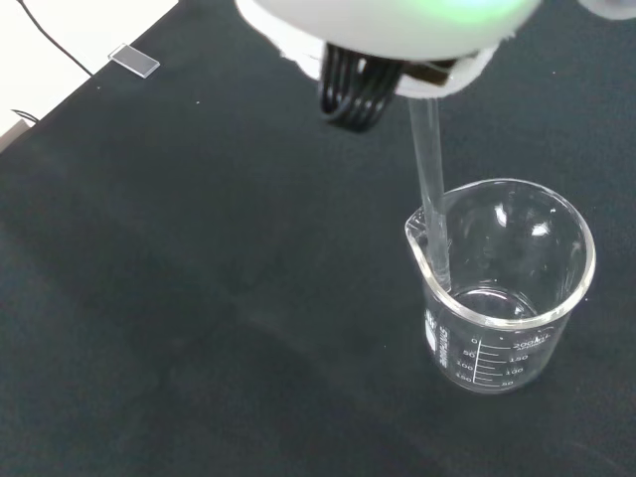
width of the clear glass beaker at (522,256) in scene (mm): 64
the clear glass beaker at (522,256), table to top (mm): 99
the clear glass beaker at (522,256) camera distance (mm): 290
